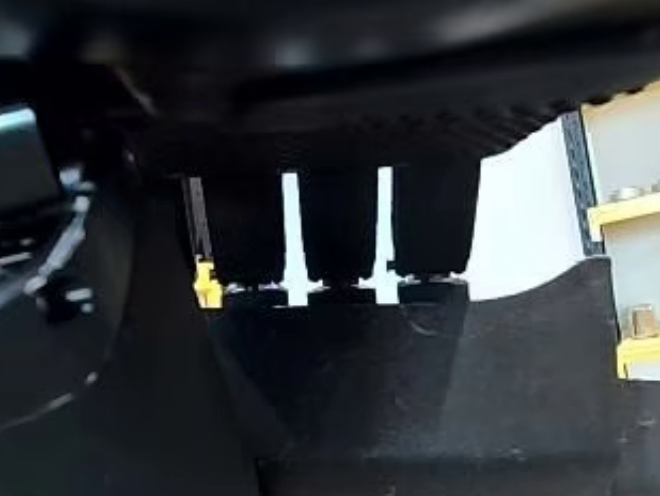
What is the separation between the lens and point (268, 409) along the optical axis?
3.52 inches

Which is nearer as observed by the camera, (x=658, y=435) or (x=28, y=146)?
(x=28, y=146)

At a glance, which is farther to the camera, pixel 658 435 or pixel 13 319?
pixel 658 435

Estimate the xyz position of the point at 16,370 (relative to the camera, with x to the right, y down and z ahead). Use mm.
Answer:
(-29, 11, 57)

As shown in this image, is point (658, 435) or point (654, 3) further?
point (658, 435)

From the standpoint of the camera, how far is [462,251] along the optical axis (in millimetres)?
109

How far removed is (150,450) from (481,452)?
0.058 metres

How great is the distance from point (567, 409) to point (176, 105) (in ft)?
0.269

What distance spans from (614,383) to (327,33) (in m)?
0.084

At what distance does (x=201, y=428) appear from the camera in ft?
0.236

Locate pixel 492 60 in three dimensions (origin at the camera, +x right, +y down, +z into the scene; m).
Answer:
(0.014, -0.016, 0.060)

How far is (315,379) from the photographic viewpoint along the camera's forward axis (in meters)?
0.093

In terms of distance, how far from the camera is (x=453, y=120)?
0.252 feet

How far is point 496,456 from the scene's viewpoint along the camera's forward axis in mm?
104

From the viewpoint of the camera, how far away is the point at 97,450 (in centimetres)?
6.3

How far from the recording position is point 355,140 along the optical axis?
0.269 ft

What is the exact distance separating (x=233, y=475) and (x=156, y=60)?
0.048 m

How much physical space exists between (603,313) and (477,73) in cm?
7.0

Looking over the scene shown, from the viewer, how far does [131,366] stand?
0.064 metres

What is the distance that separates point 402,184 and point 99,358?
5.5 centimetres

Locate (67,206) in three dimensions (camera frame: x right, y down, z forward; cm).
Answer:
(-2.5, -0.4, 6.1)
